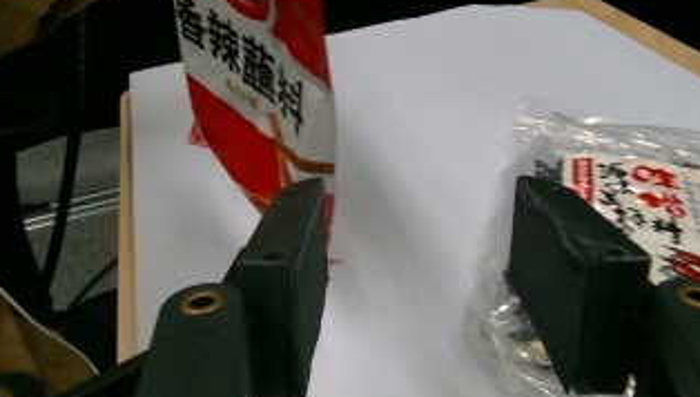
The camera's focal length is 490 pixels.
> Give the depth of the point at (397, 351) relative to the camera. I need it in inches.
10.3
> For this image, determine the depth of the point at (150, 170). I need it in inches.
15.2
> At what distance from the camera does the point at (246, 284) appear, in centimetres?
7.3
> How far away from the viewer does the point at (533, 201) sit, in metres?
0.089
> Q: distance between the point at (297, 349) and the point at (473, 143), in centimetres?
33.0
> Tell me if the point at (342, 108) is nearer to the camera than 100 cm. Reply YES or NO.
YES
